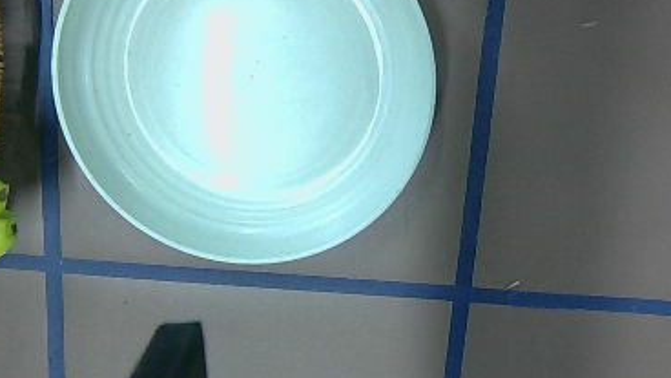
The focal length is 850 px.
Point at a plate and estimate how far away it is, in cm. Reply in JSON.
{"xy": [245, 77], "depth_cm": 45.6}
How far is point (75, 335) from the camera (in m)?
0.508
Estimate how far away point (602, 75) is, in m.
0.463
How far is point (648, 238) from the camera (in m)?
0.490
